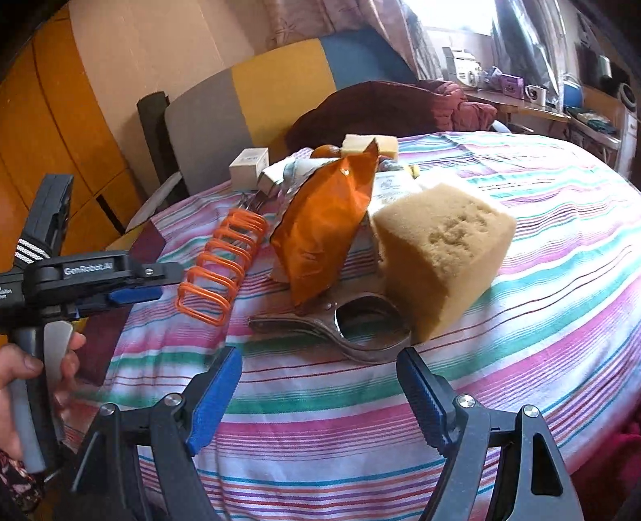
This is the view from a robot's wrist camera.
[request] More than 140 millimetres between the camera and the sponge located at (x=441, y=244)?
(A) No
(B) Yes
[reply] (A) No
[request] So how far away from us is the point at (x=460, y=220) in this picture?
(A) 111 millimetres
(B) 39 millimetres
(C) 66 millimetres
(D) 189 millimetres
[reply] (A) 111 millimetres
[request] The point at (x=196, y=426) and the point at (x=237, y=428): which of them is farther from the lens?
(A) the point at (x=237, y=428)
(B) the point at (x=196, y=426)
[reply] (A) the point at (x=237, y=428)
